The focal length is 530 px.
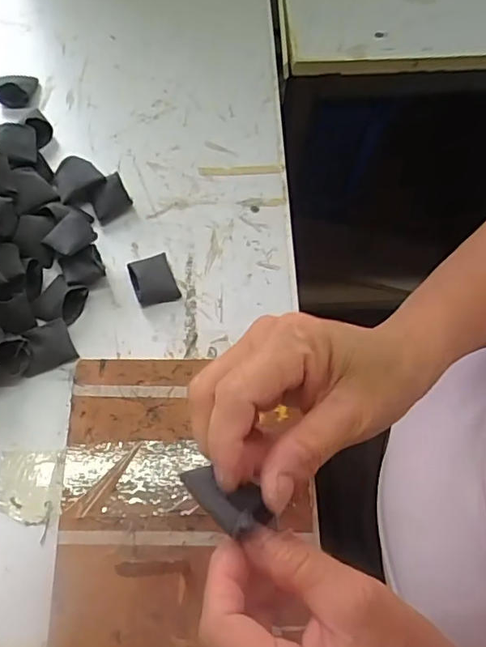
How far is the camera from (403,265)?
112.5cm

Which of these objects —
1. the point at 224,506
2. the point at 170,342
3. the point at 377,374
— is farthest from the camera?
the point at 170,342

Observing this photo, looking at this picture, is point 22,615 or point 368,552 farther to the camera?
point 368,552

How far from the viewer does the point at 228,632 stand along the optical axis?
7.07 inches

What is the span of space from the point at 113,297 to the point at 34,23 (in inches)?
14.57

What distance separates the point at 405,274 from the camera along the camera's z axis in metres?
1.140

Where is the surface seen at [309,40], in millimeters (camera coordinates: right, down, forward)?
(65, -287, 576)

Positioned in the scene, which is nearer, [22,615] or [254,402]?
[254,402]

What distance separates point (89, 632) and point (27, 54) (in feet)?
1.879

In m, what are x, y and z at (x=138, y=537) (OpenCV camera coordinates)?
(-0.073, 0.149, 0.356)

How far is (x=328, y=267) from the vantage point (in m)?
1.108

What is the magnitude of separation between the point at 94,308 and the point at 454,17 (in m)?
0.501

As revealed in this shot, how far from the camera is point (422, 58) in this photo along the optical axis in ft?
1.929

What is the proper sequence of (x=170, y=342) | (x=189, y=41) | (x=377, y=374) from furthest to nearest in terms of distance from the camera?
1. (x=189, y=41)
2. (x=170, y=342)
3. (x=377, y=374)

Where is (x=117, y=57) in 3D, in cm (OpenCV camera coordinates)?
(-13.6, -28.3, 58.1)

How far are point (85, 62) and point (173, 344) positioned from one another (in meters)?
0.340

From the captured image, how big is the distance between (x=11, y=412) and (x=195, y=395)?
241mm

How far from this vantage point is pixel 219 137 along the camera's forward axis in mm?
539

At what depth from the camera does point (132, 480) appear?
0.370 m

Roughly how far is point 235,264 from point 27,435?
0.739ft

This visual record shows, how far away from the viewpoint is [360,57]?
1.911ft

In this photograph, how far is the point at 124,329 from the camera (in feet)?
1.442

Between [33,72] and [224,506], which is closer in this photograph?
[224,506]
